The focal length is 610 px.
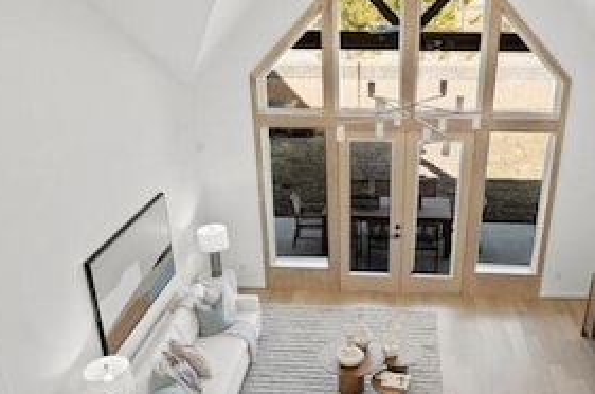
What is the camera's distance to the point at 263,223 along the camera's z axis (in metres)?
7.40

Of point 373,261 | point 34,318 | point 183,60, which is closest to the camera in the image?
point 34,318

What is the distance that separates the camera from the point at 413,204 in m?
7.01

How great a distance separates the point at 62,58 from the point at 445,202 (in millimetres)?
4296

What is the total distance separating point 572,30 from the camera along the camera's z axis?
20.1ft

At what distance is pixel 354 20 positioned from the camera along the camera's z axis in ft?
21.8

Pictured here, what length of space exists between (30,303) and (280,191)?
3779 mm

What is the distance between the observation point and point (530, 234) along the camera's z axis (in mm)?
7070

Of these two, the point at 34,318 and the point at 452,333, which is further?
the point at 452,333

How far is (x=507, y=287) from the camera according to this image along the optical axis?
7.11m

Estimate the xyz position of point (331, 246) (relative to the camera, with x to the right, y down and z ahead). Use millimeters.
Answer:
(433, 618, 7349)

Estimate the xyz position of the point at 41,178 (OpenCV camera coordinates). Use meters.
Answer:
(-1.62, -0.09, 4.18)

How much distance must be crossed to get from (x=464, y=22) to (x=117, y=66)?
3.48 meters

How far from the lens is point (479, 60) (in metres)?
6.54

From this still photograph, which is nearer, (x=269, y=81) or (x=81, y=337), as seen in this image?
(x=81, y=337)

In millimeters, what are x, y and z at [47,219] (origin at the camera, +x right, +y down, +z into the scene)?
(-1614, 168, 4223)

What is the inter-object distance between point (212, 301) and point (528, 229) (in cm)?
376

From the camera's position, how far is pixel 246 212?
739cm

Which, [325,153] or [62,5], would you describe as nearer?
[62,5]

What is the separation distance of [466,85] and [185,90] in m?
3.03

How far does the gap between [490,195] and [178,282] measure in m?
3.61

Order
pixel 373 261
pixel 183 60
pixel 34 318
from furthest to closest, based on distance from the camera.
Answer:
pixel 373 261 → pixel 183 60 → pixel 34 318

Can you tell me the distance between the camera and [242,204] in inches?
290
